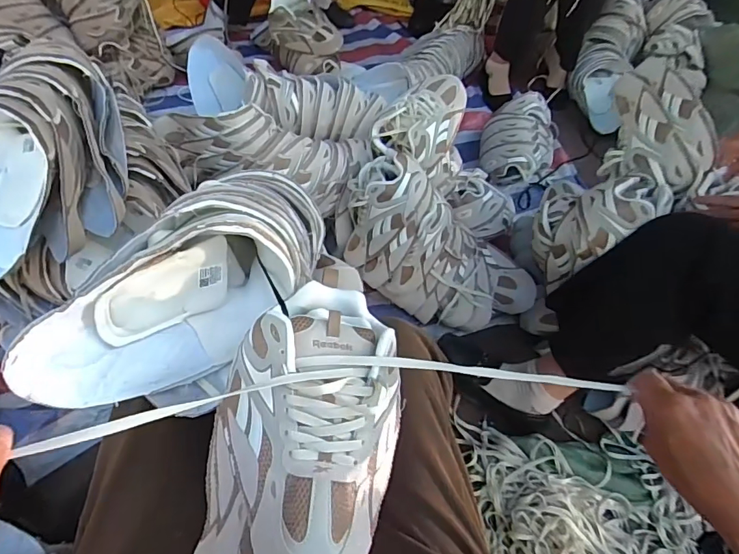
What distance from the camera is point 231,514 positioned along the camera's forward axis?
1.289 ft

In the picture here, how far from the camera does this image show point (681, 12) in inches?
54.51

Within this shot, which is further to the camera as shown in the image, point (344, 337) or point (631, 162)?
point (631, 162)

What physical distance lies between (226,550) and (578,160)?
4.596 feet

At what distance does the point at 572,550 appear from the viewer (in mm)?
739

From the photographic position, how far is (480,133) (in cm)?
135.5

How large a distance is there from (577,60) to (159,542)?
5.189 ft

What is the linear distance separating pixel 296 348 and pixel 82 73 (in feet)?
1.724

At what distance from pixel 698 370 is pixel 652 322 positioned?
0.531 ft

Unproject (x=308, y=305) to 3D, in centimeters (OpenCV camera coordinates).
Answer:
(-6.0, 2.7, 44.6)

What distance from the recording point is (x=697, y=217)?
0.727 meters

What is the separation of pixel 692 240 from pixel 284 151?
0.697 meters

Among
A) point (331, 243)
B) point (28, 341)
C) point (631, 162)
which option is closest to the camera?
point (28, 341)

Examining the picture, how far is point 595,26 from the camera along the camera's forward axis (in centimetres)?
144.7

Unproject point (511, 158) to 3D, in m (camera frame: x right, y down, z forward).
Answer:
(0.357, -0.301, 1.201)

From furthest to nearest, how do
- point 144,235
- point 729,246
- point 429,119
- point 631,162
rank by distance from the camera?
point 429,119
point 631,162
point 729,246
point 144,235

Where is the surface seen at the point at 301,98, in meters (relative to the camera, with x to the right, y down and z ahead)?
(-0.151, -0.391, 1.000)

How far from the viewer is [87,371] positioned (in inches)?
15.02

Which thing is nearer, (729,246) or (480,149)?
(729,246)

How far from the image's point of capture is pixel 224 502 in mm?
404

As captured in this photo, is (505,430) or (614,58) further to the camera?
(614,58)

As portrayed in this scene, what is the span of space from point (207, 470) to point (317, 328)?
176 mm

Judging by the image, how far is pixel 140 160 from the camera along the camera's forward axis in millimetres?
741
